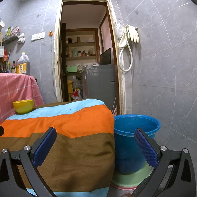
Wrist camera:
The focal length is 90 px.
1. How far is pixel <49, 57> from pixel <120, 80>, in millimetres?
827
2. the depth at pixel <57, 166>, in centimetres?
12.1
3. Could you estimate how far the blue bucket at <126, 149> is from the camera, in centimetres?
33.6
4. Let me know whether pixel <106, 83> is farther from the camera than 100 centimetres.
yes
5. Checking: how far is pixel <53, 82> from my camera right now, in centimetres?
86.1
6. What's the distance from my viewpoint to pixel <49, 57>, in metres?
0.808
